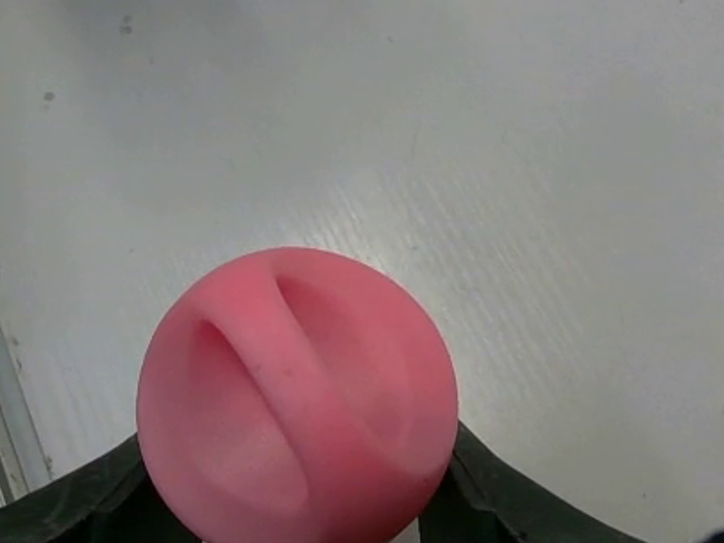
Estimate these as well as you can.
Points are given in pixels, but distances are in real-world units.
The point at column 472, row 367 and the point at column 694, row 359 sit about 6 cm from each other.
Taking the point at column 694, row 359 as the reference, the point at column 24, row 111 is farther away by 6 cm.
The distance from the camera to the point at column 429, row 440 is 10 cm.
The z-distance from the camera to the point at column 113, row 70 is 26 cm.
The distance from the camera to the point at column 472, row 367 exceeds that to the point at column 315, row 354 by 11 cm.
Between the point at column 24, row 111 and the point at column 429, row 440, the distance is 23 cm.
